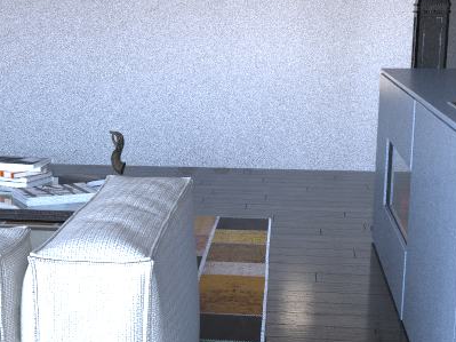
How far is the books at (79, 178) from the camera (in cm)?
430.8
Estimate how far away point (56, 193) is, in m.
3.96
